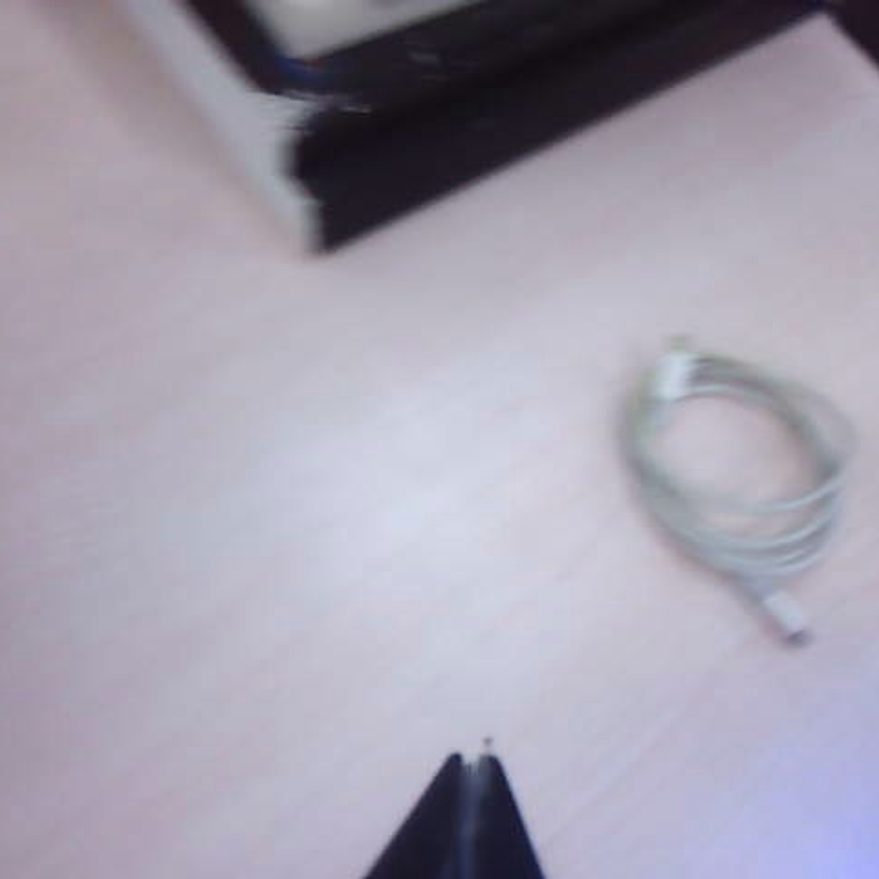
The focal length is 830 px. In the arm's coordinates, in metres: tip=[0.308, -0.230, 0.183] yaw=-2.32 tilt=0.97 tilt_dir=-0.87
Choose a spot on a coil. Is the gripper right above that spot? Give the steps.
Coil: at (744, 473)
Where the gripper would land: (418, 815)
Gap right in the picture ≈ 0.107 m
Gap up in the picture ≈ 0.116 m
Picture right, in the arm's axes = (cos(yaw), sin(yaw)) = (cos(-2.32), sin(-2.32)) = (-0.681, -0.732)
Picture up, in the arm's axes = (-sin(yaw), cos(yaw)) = (0.732, -0.681)
Move = gap right * picture right + gap up * picture up = 0.107 * (-0.681, -0.732) + 0.116 * (0.732, -0.681) = (0.012, -0.157) m
Target = tip + move = (0.308, -0.230) + (0.012, -0.157) = (0.320, -0.387) m
Distance to move = sqrt(0.012^2 + (-0.157)^2) = 0.157 m
Lined up (within 0.02 m)? 0.157 >= 0.02, so no
